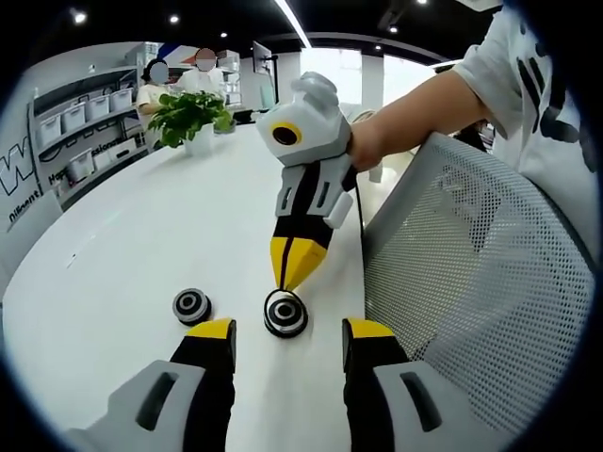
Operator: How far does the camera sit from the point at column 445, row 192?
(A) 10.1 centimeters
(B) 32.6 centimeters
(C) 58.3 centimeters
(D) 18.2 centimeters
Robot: D
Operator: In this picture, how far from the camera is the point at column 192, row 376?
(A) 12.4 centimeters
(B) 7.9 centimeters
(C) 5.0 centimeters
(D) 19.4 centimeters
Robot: C
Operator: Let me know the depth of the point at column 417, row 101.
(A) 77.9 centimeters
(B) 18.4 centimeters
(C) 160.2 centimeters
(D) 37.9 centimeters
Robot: B
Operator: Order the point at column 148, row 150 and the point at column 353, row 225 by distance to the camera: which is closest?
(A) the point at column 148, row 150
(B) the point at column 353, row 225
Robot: B
